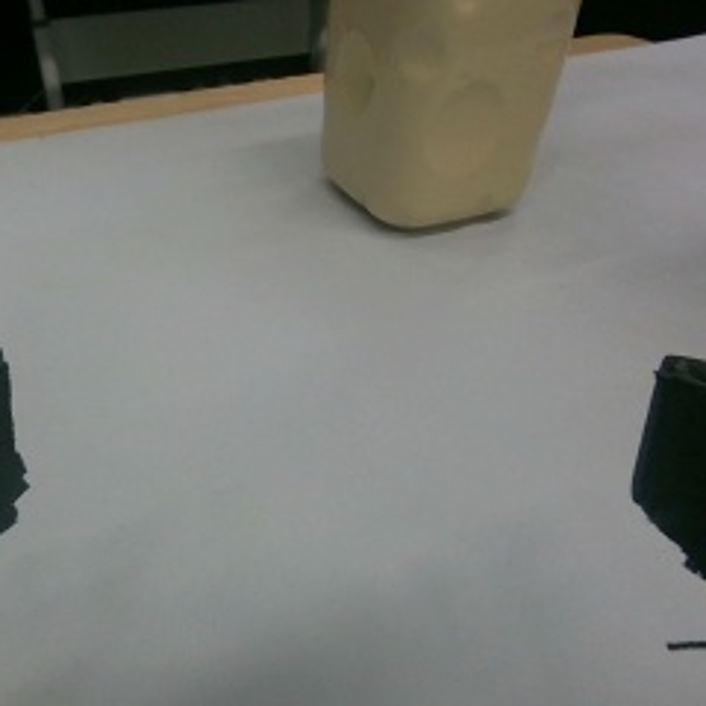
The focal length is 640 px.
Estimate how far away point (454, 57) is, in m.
0.24
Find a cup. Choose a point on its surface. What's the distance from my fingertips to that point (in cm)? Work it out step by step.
Where the fingertips would meet: pixel (319, 396), depth ~ 11.4 cm
Cup: pixel (442, 113), depth ~ 25.2 cm
Forward = object depth - fingertip depth = 25.2 - 11.4 = 13.8 cm
Right of the fingertips ~ 6.1 cm
Down from the fingertips ~ -10.3 cm
Distance = sqrt(forward**2 + right**2 + down**2) = sqrt(13.8**2 + 6.1**2 + (-10.3)**2) = 18.3 cm
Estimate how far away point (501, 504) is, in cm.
18.0
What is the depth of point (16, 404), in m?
0.21
